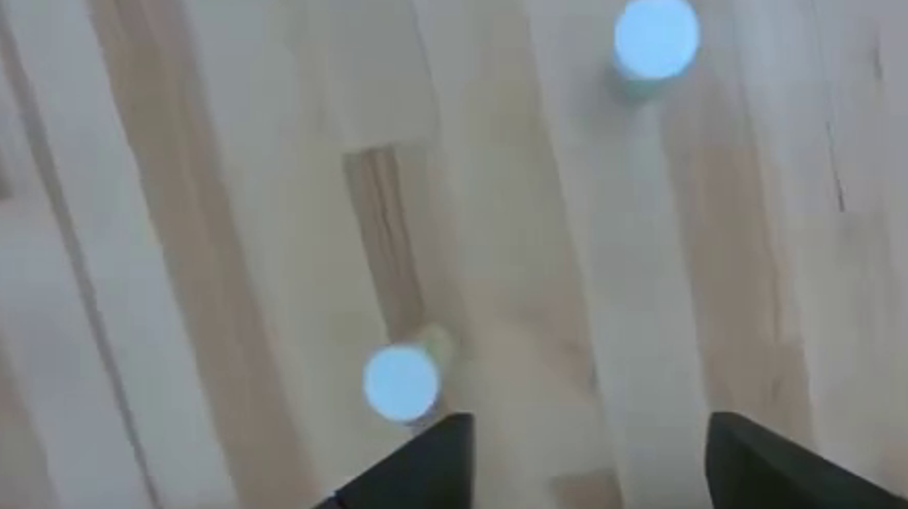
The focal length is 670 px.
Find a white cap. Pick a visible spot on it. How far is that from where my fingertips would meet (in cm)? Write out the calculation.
Where the fingertips would meet: pixel (593, 436), depth ≈ 10.9 cm
White cap: pixel (657, 31), depth ≈ 20.5 cm
Ahead = object depth - fingertip depth = 20.5 - 10.9 = 9.6 cm
Right of the fingertips ≈ 2.9 cm
Down from the fingertips ≈ -10.8 cm
Distance = √(ahead² + right² + down²) = √(9.6² + 2.9² + (-10.8)²) = 14.7 cm
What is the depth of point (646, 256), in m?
0.279
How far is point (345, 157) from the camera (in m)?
0.280
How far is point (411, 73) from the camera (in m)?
0.271
